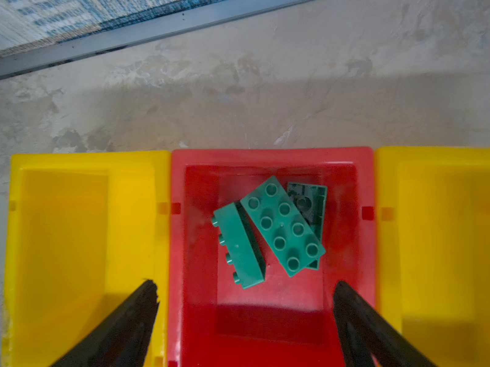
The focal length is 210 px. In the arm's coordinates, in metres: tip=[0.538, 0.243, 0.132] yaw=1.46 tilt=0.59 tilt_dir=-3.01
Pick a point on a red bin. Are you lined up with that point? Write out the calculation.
Red bin: at (272, 157)
Where the gripper would land: (256, 258)
Offset right in the picture ≈ 0.015 m
Offset up in the picture ≈ 0.066 m
Picture right, in the arm's axes = (cos(yaw), sin(yaw)) = (cos(1.46), sin(1.46)) = (0.111, 0.994)
Picture up, in the arm's axes = (-sin(yaw), cos(yaw)) = (-0.994, 0.111)
Move = offset right * picture right + offset up * picture up = 0.015 * (0.111, 0.994) + 0.066 * (-0.994, 0.111) = (-0.064, 0.022) m
Target = tip + move = (0.538, 0.243) + (-0.064, 0.022) = (0.474, 0.265) m
Length of the move = sqrt((-0.064)^2 + 0.022^2) = 0.068 m
Lined up (within 0.02 m)? 0.068 >= 0.02, so no
